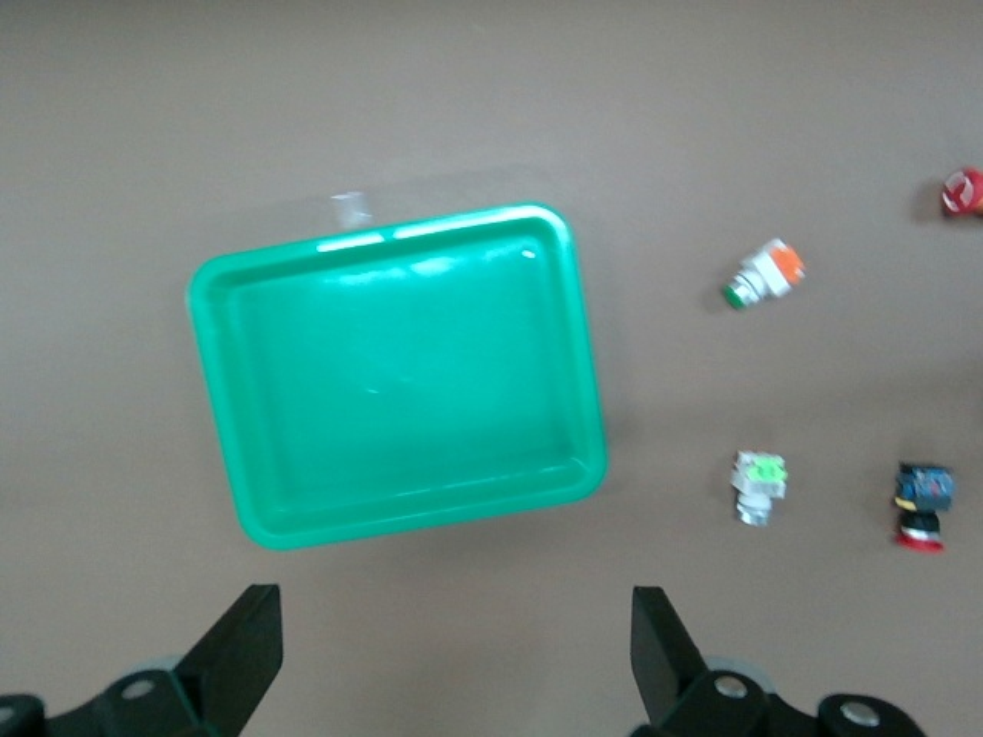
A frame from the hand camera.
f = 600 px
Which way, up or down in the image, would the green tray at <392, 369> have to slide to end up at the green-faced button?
Down
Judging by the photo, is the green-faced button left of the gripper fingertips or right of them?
Right
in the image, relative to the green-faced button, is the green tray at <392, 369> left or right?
Left
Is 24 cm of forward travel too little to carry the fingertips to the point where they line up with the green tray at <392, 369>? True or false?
True
